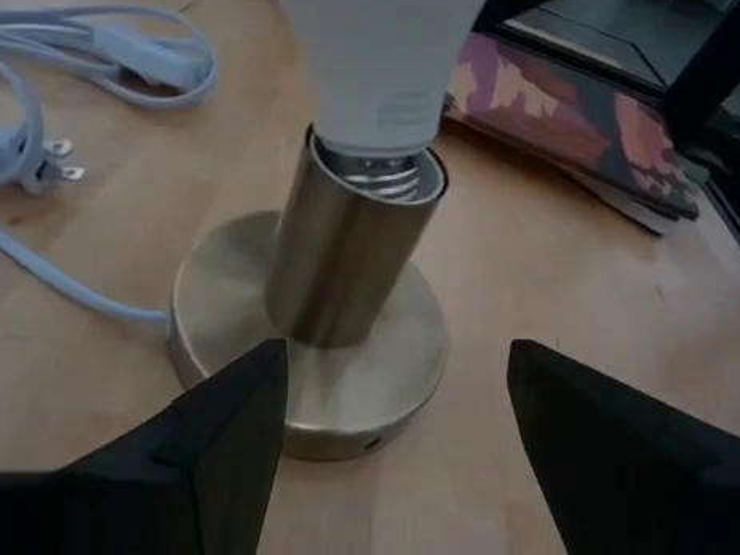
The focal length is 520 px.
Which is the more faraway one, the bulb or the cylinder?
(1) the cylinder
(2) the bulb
1
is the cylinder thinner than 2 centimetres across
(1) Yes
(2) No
2
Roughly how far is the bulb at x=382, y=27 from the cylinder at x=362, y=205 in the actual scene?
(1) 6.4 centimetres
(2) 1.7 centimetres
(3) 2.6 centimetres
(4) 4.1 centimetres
4
